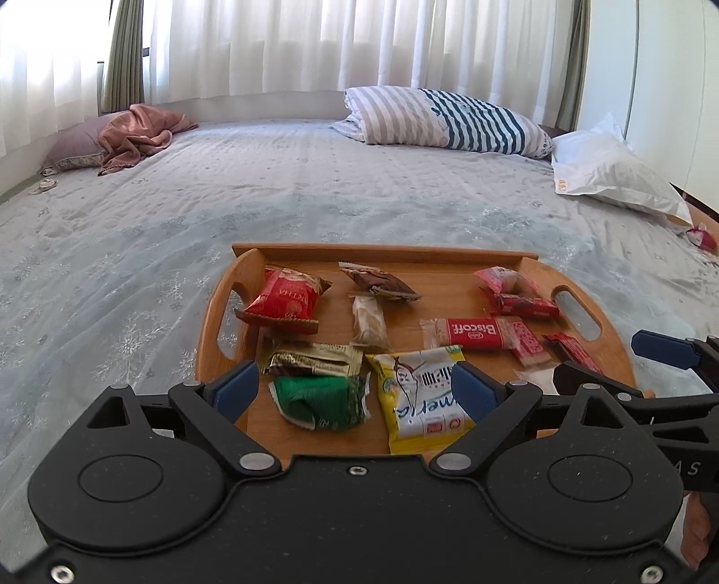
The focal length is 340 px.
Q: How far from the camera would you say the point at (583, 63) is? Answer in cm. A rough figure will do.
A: Its depth is about 121 cm.
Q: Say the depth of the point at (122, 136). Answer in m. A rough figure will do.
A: 0.79 m, roughly.
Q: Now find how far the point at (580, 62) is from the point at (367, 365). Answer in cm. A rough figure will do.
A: Estimated: 203 cm.
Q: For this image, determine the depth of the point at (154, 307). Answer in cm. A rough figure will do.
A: Looks like 28 cm.
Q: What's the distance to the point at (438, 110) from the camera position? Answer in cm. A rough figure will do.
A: Estimated at 113 cm.
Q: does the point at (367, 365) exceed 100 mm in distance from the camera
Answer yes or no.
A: Yes
